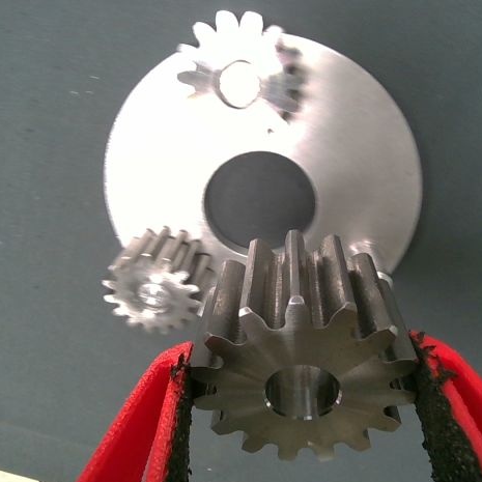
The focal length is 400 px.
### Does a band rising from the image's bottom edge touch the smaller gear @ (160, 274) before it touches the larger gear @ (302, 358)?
no

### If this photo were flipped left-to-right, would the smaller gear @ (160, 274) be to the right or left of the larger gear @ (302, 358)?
right

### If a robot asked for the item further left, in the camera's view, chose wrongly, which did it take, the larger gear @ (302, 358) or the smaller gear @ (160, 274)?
the larger gear

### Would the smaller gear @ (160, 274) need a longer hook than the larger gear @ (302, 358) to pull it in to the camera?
yes

